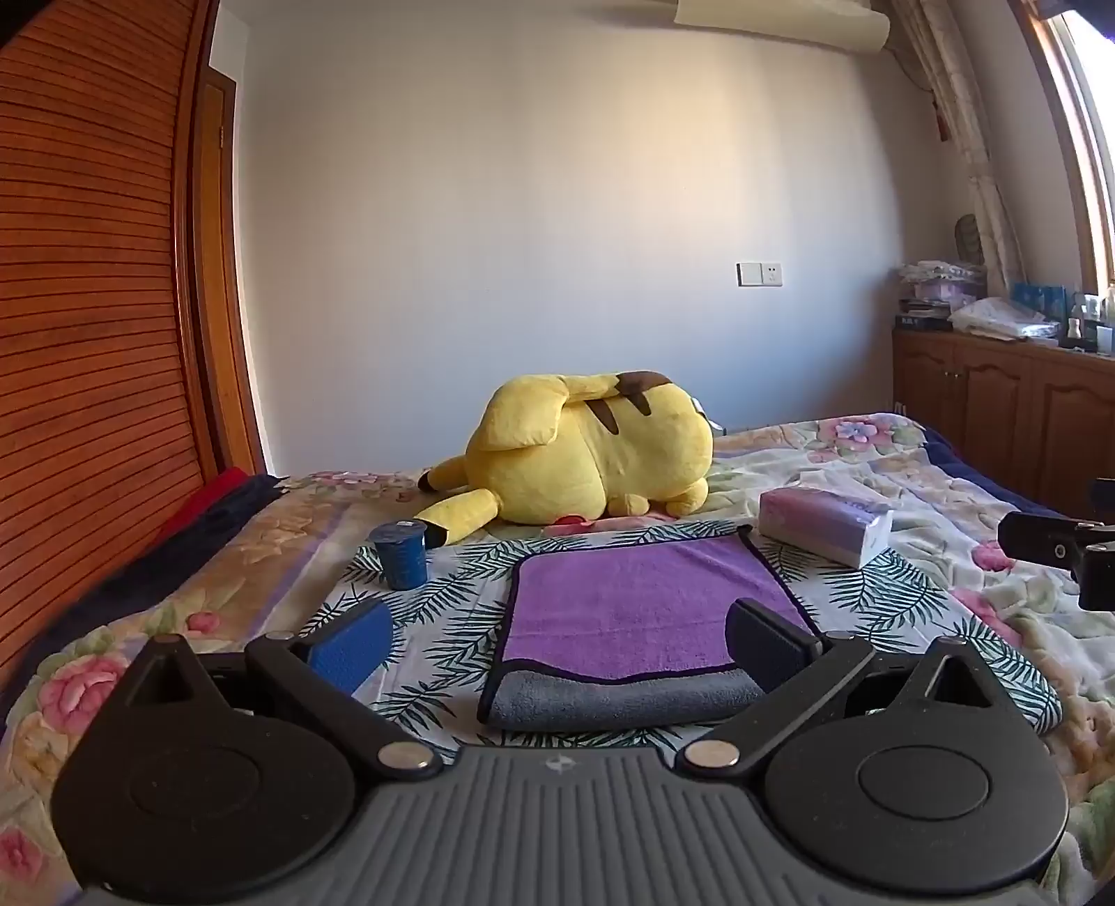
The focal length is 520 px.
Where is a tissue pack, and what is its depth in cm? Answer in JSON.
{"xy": [821, 523], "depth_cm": 55.2}
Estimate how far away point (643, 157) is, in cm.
154.9
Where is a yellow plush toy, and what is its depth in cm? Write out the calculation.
Pixel: (585, 452)
Endpoints: (464, 452), (712, 444)
Size in pixels = √((712 − 464)² + (452 − 444)²) = 248 px
True size ≈ 38.5 cm
Distance = focal length × true size / size in pixels = 520 × 38.5 / 248 = 80.7 cm
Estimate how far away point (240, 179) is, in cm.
150.8
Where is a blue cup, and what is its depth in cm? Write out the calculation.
Pixel: (398, 553)
Endpoints: (396, 522), (399, 591)
Size in pixels = √((399 − 396)² + (591 − 522)²) = 69 px
True size ≈ 8.1 cm
Distance = focal length × true size / size in pixels = 520 × 8.1 / 69 = 61.0 cm
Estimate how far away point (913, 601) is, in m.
0.439
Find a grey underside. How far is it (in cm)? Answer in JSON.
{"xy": [619, 704], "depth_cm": 34.6}
